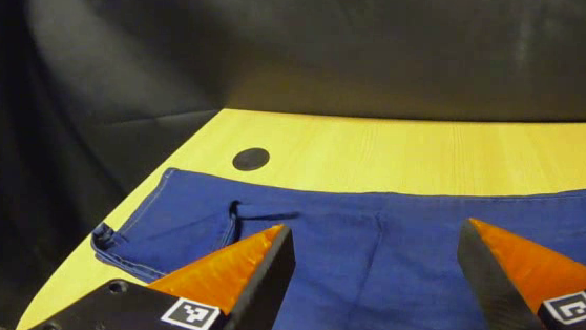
(1) Is the gap between the camera and the pale yellow wooden bench at column 499, row 144 smaller than 0.5m?
Solution: yes
(2) I'd like the distance from the camera to the jeans at column 383, row 253. Use m. Just the number.
Solution: 0.327
(3) Depth to the spot at column 268, row 210, please. Use m. Just the number.
Solution: 0.382
(4) Which is further off, the spot at column 265, row 128 or the spot at column 124, row 160?
Solution: spot at column 124, row 160
(5) Ranking the spot at column 368, row 204 and the spot at column 174, row 201 by distance from the camera, which comes out farther?
Solution: spot at column 174, row 201
(6) distance camera the spot at column 316, row 143
Use m. Just the number.
Solution: 0.492
